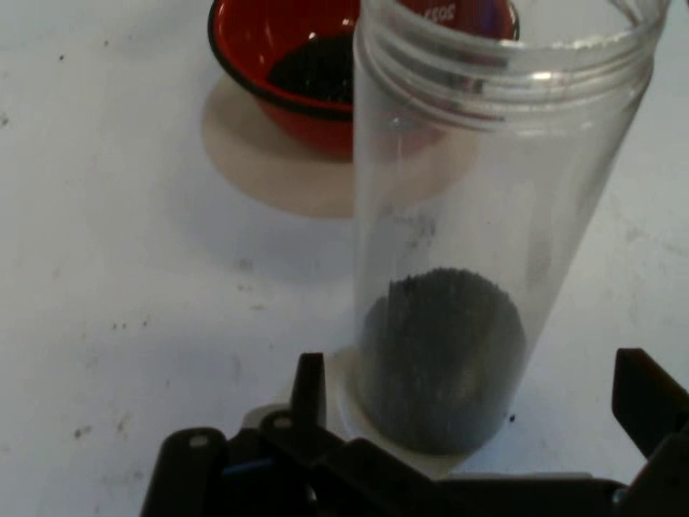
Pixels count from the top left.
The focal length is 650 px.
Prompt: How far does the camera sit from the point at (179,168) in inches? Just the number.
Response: 13.9

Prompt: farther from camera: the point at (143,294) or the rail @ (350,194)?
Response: no rail in this image

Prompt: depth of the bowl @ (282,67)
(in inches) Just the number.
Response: 14.8

